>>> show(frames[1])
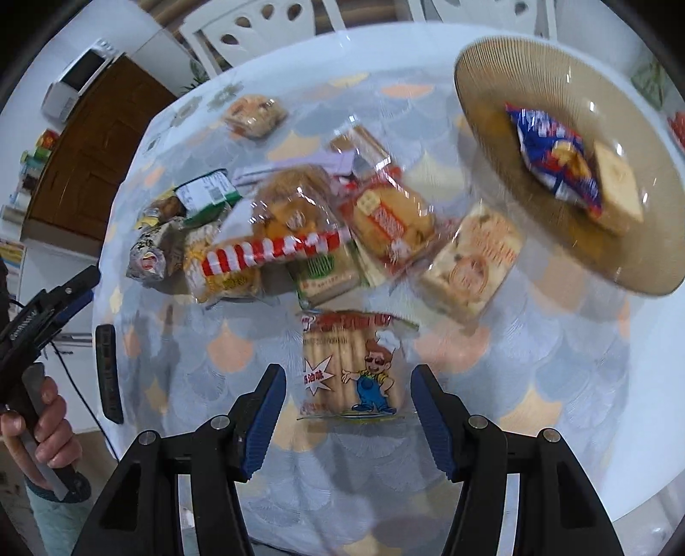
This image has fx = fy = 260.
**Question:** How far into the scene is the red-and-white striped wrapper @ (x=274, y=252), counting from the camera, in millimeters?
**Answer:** 153 millimeters.

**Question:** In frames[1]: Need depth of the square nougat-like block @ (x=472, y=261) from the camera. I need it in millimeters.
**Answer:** 142 millimeters.

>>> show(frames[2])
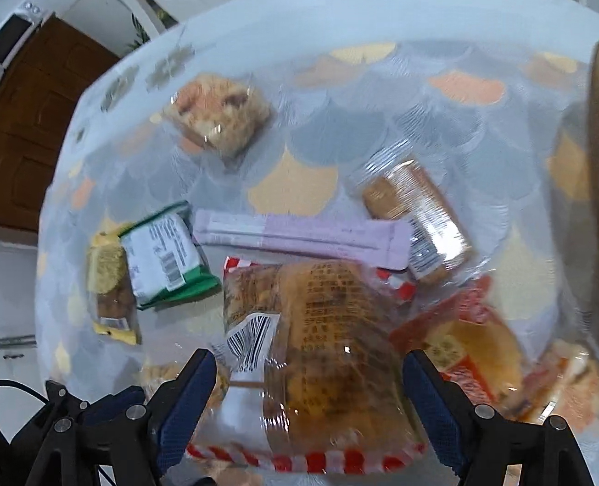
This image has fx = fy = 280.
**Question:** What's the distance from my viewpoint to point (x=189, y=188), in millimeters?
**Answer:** 188 millimeters.

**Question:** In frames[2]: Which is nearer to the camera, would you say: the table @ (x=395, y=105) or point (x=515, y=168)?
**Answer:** Point (x=515, y=168).

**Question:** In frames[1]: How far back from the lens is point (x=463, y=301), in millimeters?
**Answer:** 141 millimeters.

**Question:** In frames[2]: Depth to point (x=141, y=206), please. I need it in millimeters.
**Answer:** 204 millimeters.

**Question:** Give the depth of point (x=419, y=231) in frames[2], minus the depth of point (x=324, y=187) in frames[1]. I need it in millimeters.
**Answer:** -53 millimeters.

